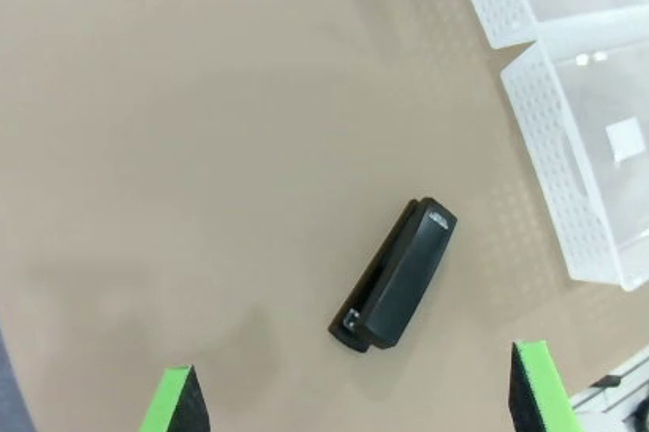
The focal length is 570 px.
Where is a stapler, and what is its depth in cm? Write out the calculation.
Location: (396, 276)
Opposite edges: (353, 349), (444, 208)
Size in the image = √((444 − 353)² + (349 − 208)²) = 168 px
Physical size ≈ 12.0 cm
Distance = focal length × physical size / size in the image = 570 × 12.0 / 168 = 40.7 cm
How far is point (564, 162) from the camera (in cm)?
42.4
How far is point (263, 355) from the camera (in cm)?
39.2
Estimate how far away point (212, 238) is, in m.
0.395
